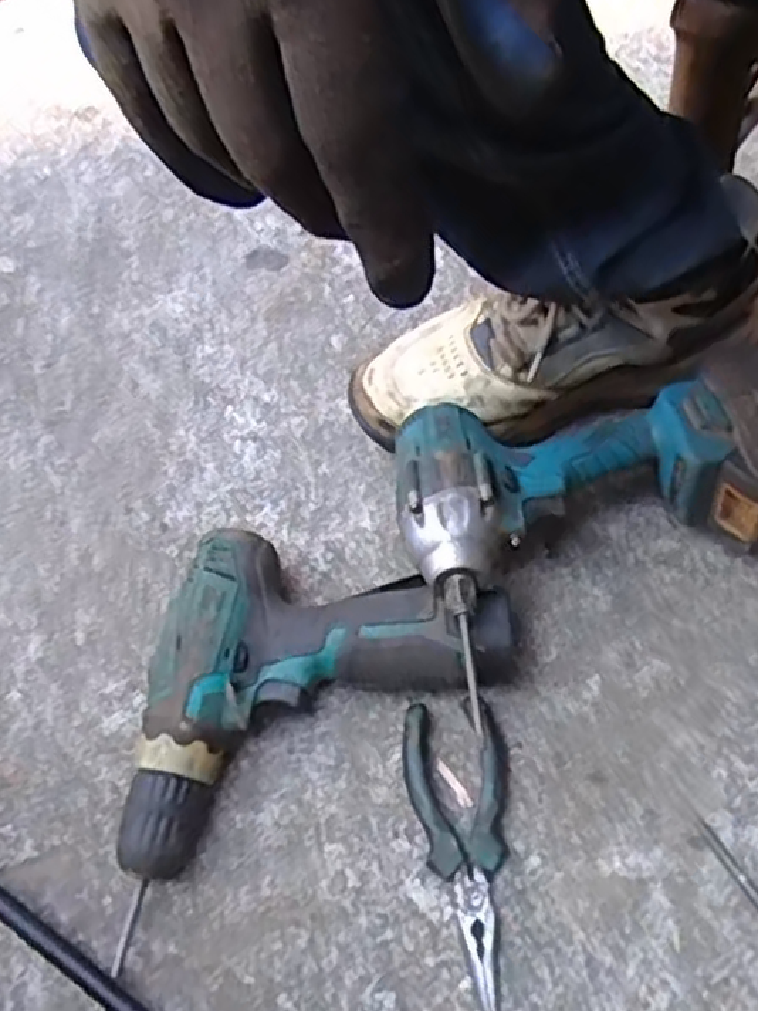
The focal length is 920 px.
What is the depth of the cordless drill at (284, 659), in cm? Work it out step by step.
Edges: (147, 671), (512, 671)
True size ≈ 20.7 cm
Size in the image = 512 - 147 = 365 px
Depth = focal length · true size / size in the image = 920 · 20.7 / 365 = 52.2 cm
